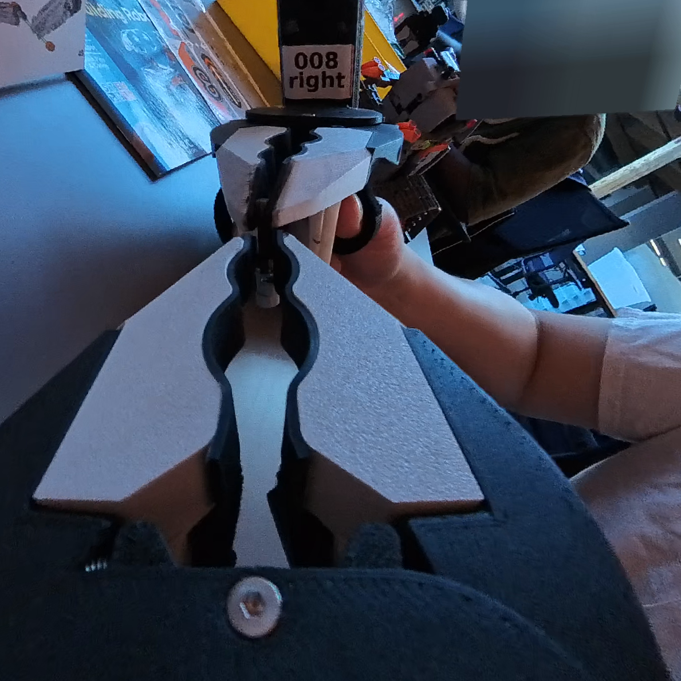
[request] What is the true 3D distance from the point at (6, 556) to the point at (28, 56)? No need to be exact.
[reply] 0.21 m
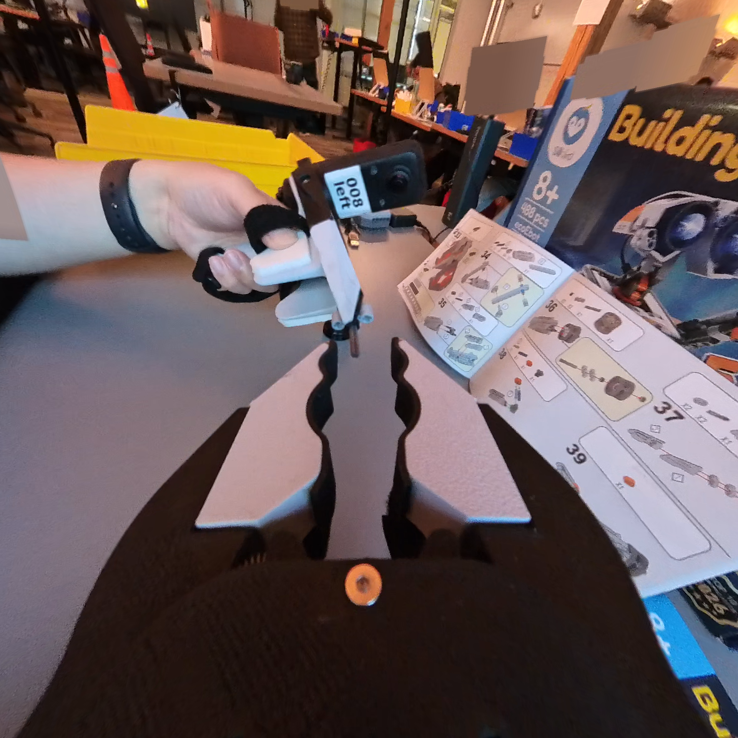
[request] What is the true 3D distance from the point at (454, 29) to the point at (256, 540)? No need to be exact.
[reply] 7.27 m
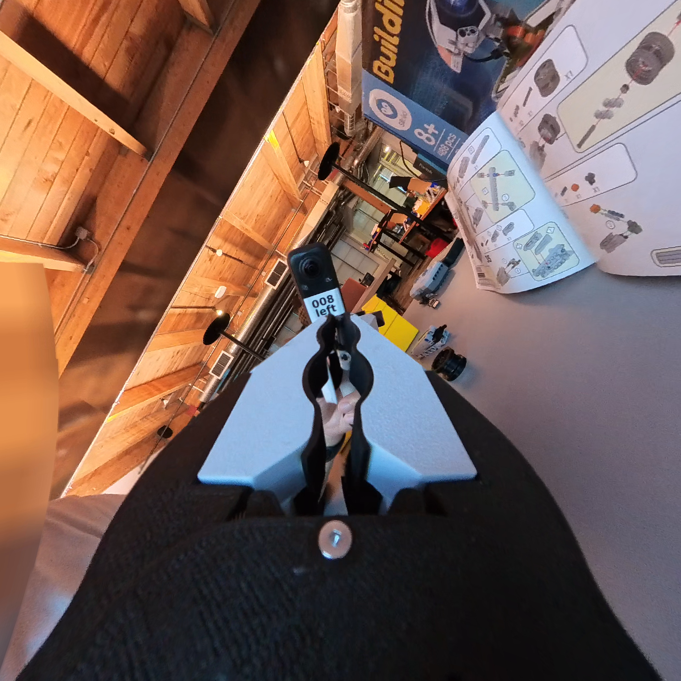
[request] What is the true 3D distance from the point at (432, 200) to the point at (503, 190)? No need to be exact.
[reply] 3.50 m
